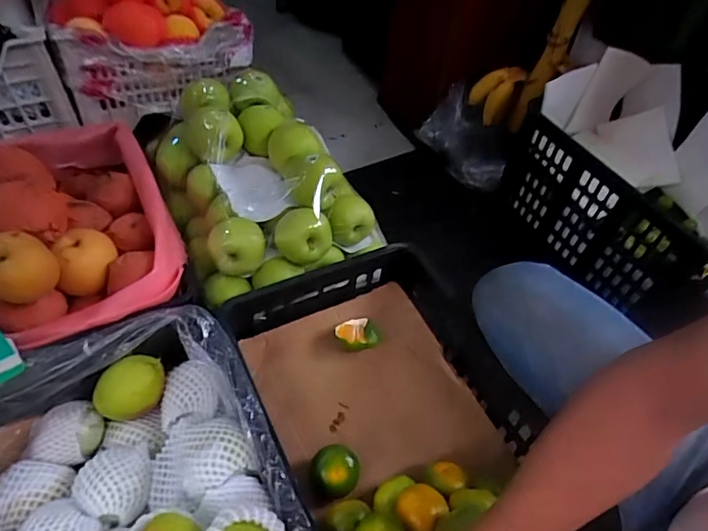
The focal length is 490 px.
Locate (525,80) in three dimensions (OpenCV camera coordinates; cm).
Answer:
(42.9, -46.4, 121.7)

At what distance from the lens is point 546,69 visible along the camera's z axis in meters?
1.199

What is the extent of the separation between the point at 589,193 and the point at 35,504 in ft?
3.471

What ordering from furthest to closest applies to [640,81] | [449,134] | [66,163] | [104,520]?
[449,134] → [640,81] → [66,163] → [104,520]

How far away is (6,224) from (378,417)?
59.5 cm

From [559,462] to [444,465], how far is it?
0.245 metres

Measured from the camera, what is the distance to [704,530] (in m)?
0.389

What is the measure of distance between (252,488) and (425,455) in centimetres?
25.4

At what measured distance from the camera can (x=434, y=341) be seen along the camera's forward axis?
2.513ft

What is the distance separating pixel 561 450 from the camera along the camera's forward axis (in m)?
0.396

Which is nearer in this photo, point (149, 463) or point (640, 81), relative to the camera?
point (149, 463)

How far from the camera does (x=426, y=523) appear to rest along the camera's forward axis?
0.531 m

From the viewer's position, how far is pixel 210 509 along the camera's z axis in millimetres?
520

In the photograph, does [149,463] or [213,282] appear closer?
[149,463]

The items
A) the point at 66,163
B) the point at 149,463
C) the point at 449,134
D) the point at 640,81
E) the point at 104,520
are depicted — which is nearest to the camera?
the point at 104,520

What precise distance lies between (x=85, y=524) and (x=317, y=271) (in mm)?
428

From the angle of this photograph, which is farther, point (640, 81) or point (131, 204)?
point (640, 81)

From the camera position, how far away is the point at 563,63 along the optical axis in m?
1.198

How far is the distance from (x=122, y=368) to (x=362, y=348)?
1.094 ft

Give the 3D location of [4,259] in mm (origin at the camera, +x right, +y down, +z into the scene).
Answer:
(-430, -8, 598)

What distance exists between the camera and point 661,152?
111.6 centimetres

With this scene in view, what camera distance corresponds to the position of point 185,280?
0.716 m

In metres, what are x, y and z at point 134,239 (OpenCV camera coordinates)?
(-0.345, -0.042, 0.766)
